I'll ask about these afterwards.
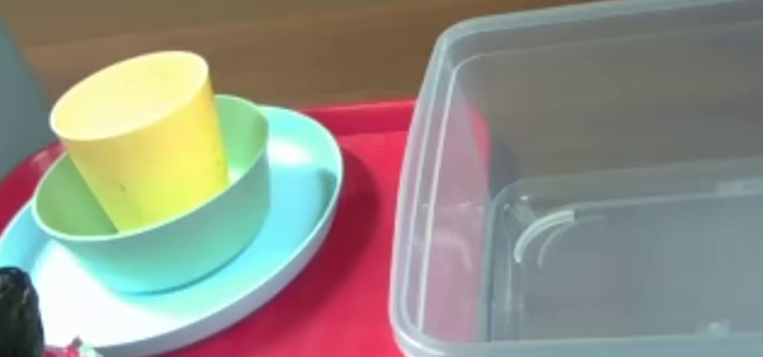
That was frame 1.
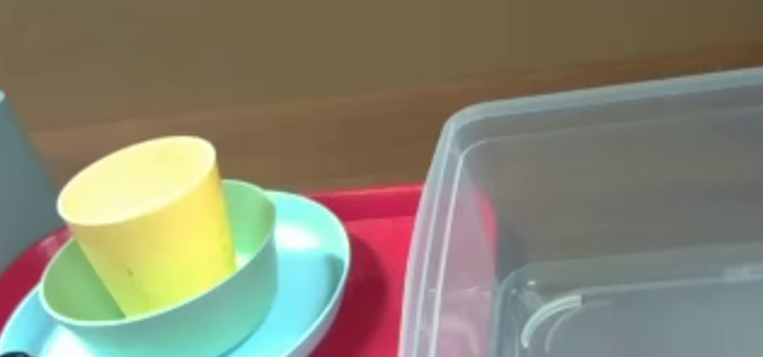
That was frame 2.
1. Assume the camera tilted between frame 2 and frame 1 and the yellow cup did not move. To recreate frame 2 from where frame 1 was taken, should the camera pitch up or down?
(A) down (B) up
B
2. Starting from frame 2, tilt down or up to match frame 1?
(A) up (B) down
B
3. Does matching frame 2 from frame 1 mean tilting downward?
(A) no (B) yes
A
